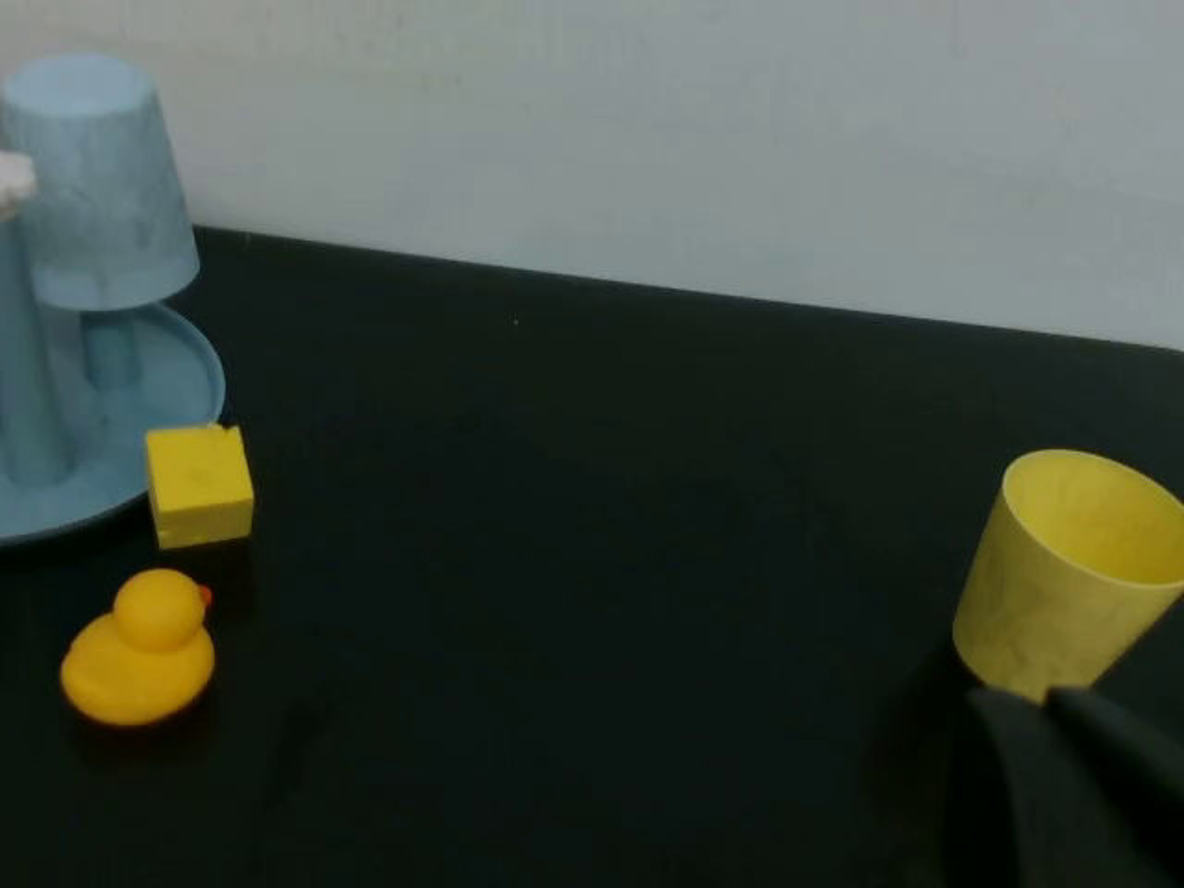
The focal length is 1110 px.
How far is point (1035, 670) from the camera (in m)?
0.395
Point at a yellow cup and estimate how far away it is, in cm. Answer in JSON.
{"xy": [1042, 611], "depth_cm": 38.1}
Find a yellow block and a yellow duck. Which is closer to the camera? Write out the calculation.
Yellow block: at (198, 476), depth ≈ 37.8 cm
Yellow duck: at (137, 665), depth ≈ 32.8 cm
Depths: 32.8 < 37.8
Answer: yellow duck
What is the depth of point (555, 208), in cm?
55.5
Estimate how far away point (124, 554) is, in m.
0.383
